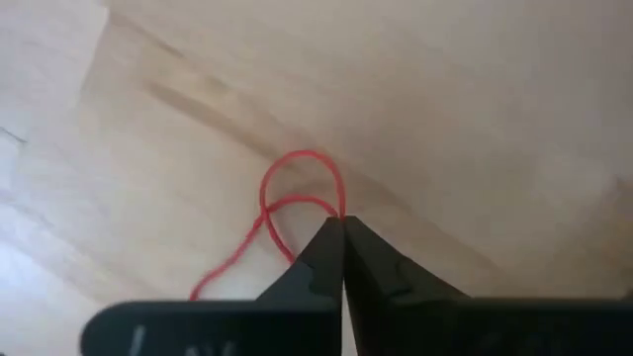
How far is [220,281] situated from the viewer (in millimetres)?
135

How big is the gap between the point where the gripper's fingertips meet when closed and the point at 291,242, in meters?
0.026

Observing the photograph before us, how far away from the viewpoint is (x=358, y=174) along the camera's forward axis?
113 mm

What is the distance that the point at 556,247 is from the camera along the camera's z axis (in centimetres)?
10.8

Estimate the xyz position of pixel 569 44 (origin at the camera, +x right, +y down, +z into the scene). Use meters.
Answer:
(0.074, -0.038, 0.092)

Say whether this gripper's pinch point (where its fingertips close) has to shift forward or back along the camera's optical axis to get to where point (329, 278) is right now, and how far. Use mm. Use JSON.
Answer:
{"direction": "back", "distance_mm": 46}

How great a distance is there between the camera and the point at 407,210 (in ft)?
0.372

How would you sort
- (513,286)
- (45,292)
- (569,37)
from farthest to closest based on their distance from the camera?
(45,292) → (513,286) → (569,37)

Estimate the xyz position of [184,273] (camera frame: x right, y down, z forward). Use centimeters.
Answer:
(-5.6, 4.1, 13.7)

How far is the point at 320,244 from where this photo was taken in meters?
0.079

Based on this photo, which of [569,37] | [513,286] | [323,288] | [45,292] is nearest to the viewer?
[323,288]

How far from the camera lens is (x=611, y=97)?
0.309ft

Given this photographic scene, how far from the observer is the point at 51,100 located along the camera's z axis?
125 mm

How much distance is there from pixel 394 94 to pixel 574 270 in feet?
0.285

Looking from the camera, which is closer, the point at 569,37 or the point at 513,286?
the point at 569,37

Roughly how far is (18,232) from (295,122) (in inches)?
5.58

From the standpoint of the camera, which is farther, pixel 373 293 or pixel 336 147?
pixel 336 147

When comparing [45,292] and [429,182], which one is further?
[45,292]

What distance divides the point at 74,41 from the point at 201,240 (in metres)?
0.088

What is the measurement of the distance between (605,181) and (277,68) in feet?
0.365

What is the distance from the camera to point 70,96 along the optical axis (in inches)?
4.86

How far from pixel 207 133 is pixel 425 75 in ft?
0.256

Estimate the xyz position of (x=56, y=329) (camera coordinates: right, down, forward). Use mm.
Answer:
(-130, 76, 160)

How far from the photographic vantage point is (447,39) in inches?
3.82

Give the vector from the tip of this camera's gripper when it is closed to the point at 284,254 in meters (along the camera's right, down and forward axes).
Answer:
(-0.023, 0.012, 0.017)

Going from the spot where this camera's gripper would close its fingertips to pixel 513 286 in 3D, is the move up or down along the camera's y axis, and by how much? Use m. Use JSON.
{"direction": "down", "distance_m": 0.021}

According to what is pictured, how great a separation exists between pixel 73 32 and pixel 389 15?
0.112 metres
